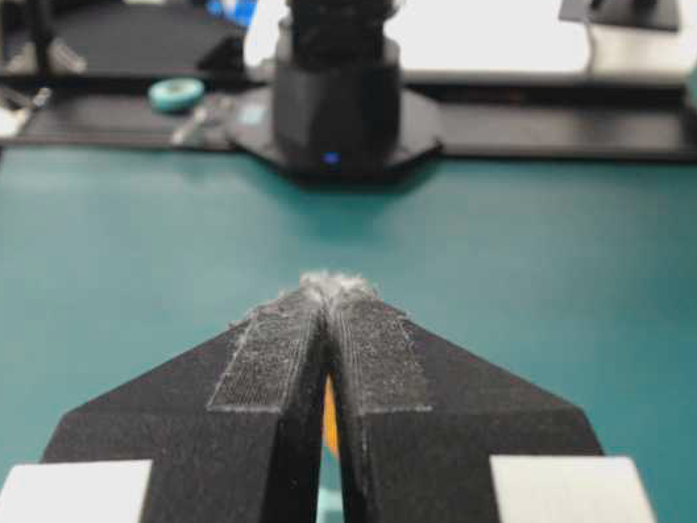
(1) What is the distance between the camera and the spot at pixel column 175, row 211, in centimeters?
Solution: I'd say 72.4 cm.
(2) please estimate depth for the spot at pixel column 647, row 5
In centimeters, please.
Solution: 126.3 cm or so.
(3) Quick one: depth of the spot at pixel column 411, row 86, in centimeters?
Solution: Roughly 92.5 cm.
